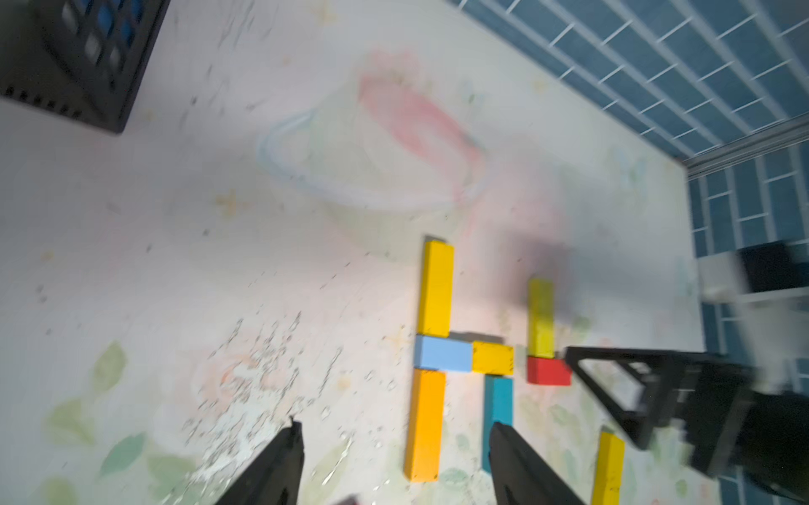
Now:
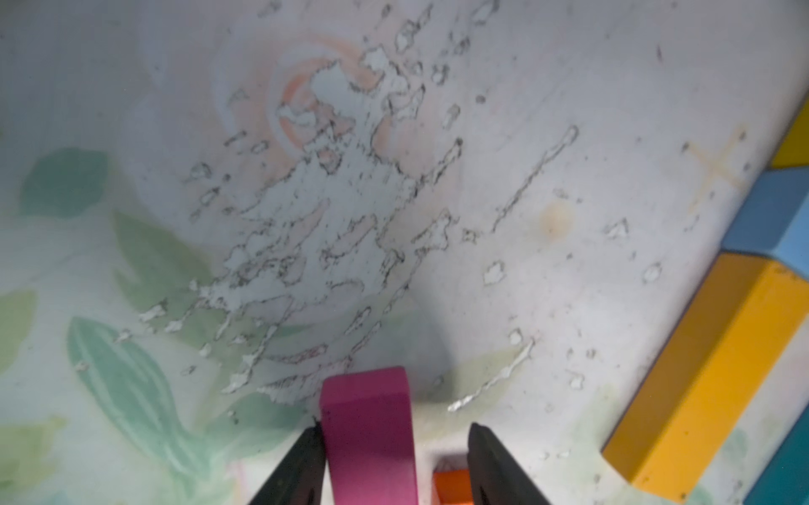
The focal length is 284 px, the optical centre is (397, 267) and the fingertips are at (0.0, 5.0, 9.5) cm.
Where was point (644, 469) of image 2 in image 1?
[413, 471]
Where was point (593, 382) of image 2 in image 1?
[386, 441]
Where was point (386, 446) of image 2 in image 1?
out of view
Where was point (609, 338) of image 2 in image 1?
[384, 419]
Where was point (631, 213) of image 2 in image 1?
[373, 367]
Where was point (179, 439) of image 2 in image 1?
out of view
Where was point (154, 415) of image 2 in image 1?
out of view
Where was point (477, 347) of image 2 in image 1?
[327, 448]
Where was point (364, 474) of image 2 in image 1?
out of view
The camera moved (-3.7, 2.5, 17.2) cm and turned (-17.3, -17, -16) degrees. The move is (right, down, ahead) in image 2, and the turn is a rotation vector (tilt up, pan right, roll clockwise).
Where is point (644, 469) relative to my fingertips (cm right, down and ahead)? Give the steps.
In image 1: (413, 471)
Lens distortion: small
Corrected for the turn = (413, 471) rotated by (17.3, 17, 16) degrees = (451, 374)
Disparity in x = 451 - 644 = -193 px
Pixels from centre = 451 - 397 = 54 px
Depth = (focal length · move right - pixels from centre · move ahead) / disparity = (284 · (-3.7) - 54 · 17.2) / (-193) = (-1050.8 - 928.8) / (-193) = -1979.6 / (-193) = 10.3 cm
Right of the camera ≈ 9.0 cm
Down from the camera ≈ 6.9 cm
From the fingertips = (right, down, depth) - fingertips = (9.0, 6.9, 10.3) - (0.0, 5.0, 9.5) = (9.0, 1.9, 0.8) cm
Between the fingers? no
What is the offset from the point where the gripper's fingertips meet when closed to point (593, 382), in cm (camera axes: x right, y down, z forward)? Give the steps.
In image 1: (386, 441)
Lens distortion: small
Corrected for the turn = (386, 441) rotated by (17.3, 17, 16) degrees = (436, 343)
Disparity in x = 436 - 593 = -157 px
Pixels from centre = 436 - 397 = 39 px
Depth = (focal length · move right - pixels from centre · move ahead) / disparity = (284 · (-3.7) - 39 · 17.2) / (-157) = (-1050.8 - 670.8) / (-157) = -1721.6 / (-157) = 11.0 cm
Right of the camera ≈ 7.6 cm
Down from the camera ≈ 4.2 cm
From the fingertips = (right, down, depth) - fingertips = (7.6, 4.2, 11.0) - (0.0, 5.0, 9.5) = (7.6, -0.8, 1.5) cm
Between the fingers? no
